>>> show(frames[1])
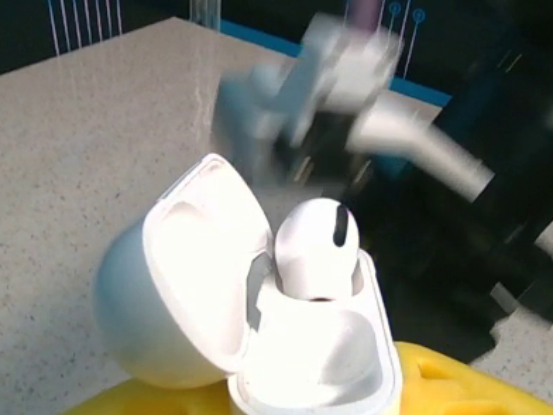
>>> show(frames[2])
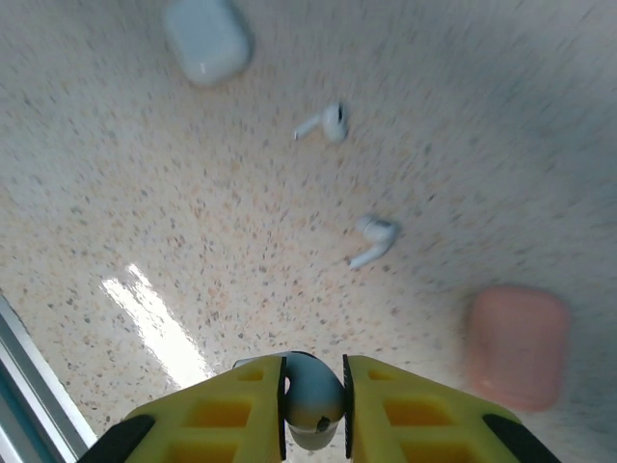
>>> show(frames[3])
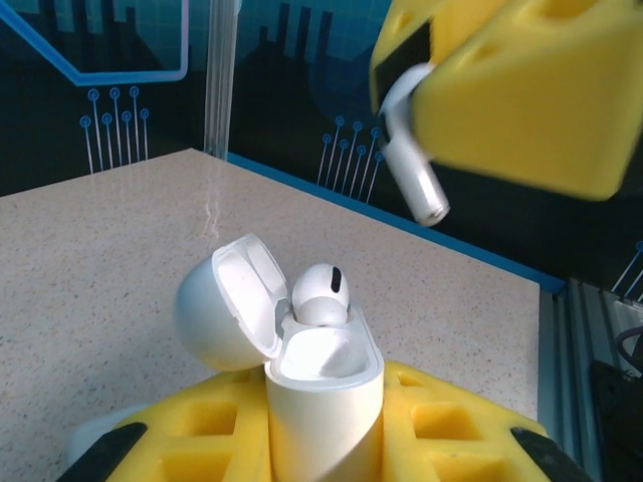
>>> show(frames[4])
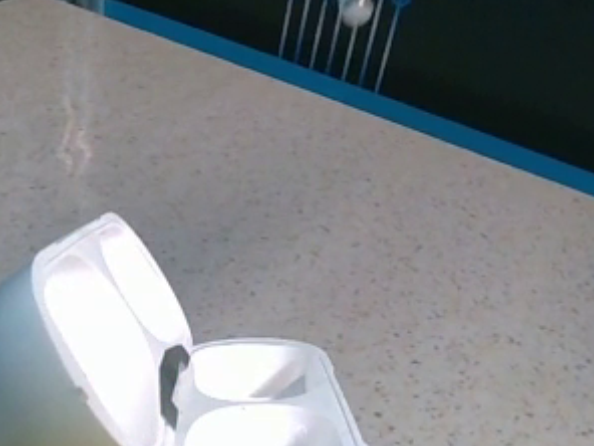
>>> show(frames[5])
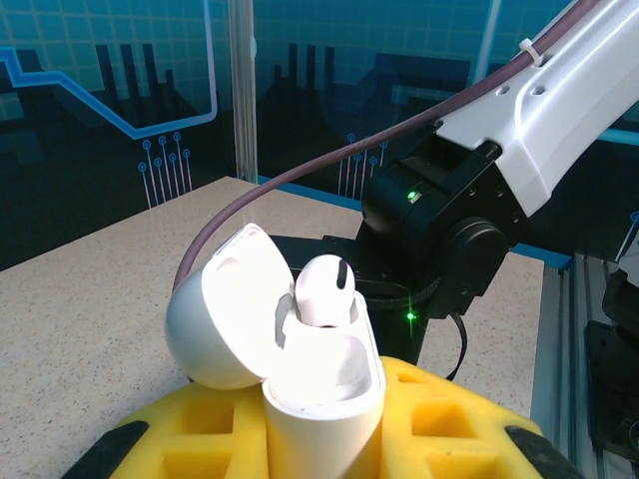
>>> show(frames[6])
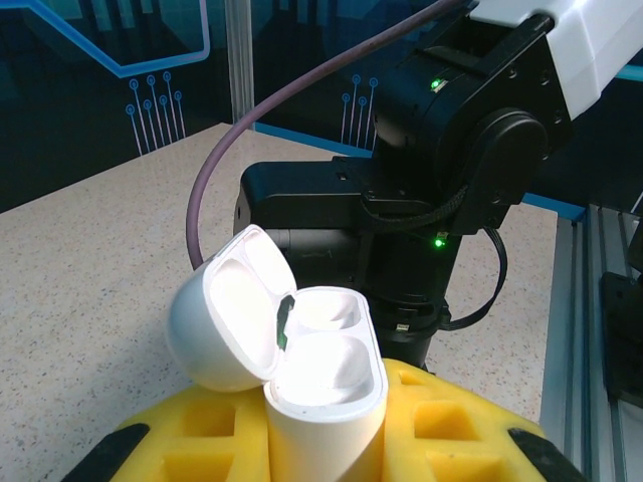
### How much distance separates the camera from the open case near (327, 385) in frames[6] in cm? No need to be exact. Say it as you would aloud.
Seven centimetres

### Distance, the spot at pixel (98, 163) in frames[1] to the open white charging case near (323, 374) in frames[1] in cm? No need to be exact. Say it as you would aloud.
Fifty-one centimetres

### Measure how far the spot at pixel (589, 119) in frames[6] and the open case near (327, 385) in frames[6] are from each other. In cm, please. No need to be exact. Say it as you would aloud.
Seventy-one centimetres

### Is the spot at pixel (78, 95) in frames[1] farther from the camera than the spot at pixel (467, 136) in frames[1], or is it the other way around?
The spot at pixel (78, 95) in frames[1]

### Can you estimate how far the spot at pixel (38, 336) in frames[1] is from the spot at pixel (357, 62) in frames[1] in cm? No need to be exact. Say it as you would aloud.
Thirty-three centimetres

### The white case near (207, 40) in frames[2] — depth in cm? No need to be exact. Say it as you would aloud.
Twenty-three centimetres

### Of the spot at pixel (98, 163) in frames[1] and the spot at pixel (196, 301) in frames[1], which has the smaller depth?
The spot at pixel (196, 301) in frames[1]

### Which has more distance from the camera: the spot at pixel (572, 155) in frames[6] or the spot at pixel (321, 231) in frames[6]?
The spot at pixel (572, 155) in frames[6]

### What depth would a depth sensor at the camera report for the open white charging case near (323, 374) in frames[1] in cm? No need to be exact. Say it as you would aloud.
Seven centimetres

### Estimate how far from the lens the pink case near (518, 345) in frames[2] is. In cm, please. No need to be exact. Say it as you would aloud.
Eighteen centimetres

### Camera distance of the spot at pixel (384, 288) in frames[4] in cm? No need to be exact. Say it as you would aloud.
Fifty centimetres

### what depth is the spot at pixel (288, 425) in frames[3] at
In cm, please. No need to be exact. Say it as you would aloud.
Six centimetres

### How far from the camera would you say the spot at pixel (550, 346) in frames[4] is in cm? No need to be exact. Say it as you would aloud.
Forty-eight centimetres

